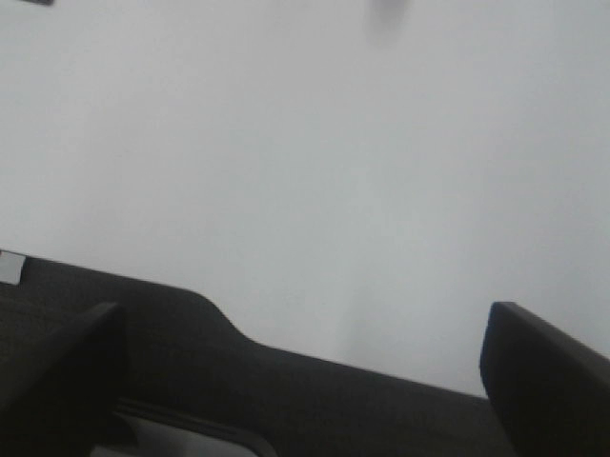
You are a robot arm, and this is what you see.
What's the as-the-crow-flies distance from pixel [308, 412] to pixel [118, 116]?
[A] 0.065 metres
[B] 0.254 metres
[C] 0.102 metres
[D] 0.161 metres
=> [B] 0.254 metres
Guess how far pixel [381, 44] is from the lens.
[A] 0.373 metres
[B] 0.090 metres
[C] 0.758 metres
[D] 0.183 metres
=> [A] 0.373 metres
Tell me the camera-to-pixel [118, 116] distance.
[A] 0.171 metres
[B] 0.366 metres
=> [B] 0.366 metres
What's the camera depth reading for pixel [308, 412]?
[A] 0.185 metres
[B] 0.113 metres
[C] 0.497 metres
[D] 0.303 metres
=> [D] 0.303 metres
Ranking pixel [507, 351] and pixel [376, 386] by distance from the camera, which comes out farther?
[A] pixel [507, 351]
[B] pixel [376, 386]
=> [B] pixel [376, 386]
